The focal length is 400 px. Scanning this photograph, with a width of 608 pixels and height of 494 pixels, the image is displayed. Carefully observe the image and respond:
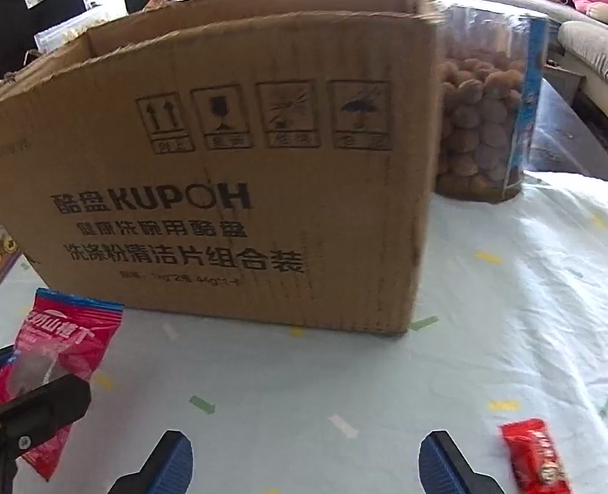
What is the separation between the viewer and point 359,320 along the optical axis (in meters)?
0.185

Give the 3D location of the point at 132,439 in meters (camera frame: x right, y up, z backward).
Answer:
(-0.085, -0.090, -0.163)

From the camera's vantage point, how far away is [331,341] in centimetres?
19.4

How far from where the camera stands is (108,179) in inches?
5.79

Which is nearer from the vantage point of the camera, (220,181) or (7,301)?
(220,181)

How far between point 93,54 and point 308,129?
0.784 feet

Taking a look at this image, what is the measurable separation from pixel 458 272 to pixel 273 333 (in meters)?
0.111

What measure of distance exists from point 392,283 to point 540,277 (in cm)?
11.7

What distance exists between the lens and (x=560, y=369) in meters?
0.164

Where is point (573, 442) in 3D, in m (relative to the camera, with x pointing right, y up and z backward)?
(0.127, -0.083, -0.135)

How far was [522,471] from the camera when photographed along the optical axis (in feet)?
0.414

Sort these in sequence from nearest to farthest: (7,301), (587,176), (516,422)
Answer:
(516,422) < (7,301) < (587,176)

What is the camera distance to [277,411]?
16.9cm

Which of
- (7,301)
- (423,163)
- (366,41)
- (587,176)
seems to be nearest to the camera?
(366,41)

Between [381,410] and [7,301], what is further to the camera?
[7,301]

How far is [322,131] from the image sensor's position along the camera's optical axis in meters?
0.117

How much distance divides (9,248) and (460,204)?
37.1 cm

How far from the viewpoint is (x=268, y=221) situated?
0.488 ft

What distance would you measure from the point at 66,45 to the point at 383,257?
26.3cm

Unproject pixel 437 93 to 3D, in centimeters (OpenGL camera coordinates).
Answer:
(3.8, 4.6, -10.5)

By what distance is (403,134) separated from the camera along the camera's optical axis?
0.366 ft

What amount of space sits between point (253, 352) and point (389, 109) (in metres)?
0.137
